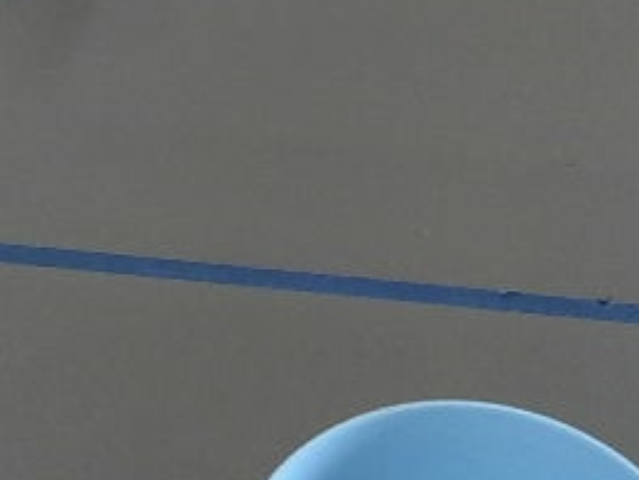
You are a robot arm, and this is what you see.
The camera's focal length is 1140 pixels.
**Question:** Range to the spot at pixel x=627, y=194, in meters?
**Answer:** 0.410

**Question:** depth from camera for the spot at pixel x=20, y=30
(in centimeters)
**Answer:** 49.9

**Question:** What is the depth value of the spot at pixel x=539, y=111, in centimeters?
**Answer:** 45.4

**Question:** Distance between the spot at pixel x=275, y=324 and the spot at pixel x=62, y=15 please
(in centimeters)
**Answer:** 22.4

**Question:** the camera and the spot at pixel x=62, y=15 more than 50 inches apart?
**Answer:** Nope

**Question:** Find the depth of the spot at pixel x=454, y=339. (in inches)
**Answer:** 13.7

